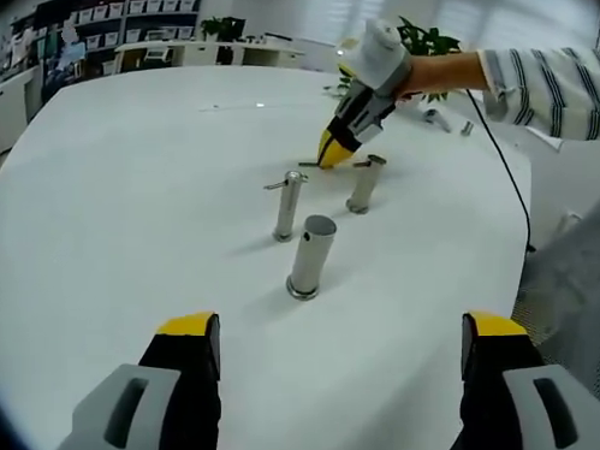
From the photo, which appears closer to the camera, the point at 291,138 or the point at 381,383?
the point at 381,383

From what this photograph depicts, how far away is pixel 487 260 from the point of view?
0.834ft

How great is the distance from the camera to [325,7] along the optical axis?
2.719m

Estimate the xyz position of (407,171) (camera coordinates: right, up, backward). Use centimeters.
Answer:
(18.0, 9.0, -39.8)

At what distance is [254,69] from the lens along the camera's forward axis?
921 millimetres

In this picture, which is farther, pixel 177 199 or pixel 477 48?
pixel 477 48

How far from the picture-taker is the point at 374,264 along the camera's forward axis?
0.223 metres

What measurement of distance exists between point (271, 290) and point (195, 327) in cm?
9.5

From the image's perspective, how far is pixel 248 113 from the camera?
0.461 meters

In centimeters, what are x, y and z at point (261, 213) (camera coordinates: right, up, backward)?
(-3.8, 1.1, -24.8)

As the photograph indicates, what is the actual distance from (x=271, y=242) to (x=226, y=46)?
324.1cm

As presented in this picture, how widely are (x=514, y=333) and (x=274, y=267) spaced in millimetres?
169

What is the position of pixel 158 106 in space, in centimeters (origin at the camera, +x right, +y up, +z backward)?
(-30.2, 23.2, -42.5)

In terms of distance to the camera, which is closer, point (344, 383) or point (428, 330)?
point (344, 383)

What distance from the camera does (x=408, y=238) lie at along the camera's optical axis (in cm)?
26.0

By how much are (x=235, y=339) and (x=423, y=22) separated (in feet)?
10.031

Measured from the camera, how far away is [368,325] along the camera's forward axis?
174 mm

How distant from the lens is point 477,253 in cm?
26.2

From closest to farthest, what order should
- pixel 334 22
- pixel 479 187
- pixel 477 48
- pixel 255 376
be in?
pixel 255 376 → pixel 479 187 → pixel 477 48 → pixel 334 22

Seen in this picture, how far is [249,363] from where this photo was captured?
13.9 cm

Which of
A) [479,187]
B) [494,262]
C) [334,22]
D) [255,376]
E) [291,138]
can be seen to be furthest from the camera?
[334,22]

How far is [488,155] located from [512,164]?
0.619 feet

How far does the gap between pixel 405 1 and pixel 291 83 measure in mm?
2548
